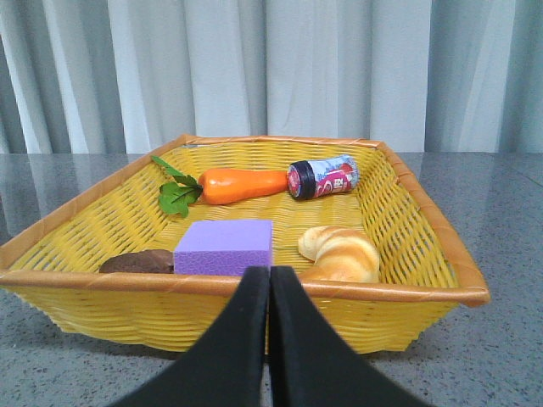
The camera is separated from the yellow basket at pixel (407,212) by 358 millimetres.
When the surface at (119,73) and the surface at (372,158) are compared by camera distance, the farther is the surface at (119,73).
In camera coordinates, the surface at (522,315) has a depth of 312 millimetres.
Going straight from the yellow basket at pixel (407,212) to the surface at (522,315) covers 111 millimetres.
Of the surface at (159,329) and the surface at (227,117), the camera is farther from the surface at (227,117).
